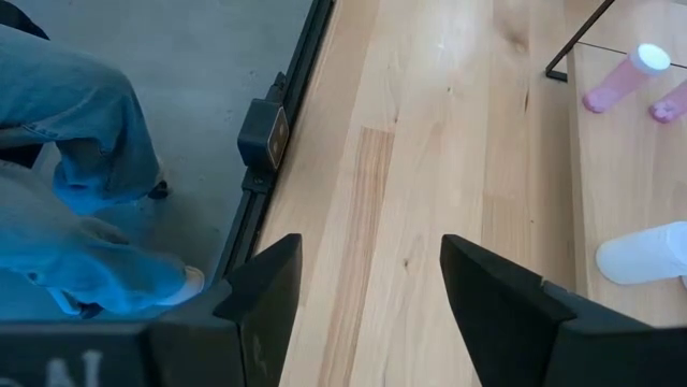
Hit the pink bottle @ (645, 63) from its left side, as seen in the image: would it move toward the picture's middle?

No.

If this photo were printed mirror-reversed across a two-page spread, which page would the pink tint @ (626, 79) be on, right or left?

Left.

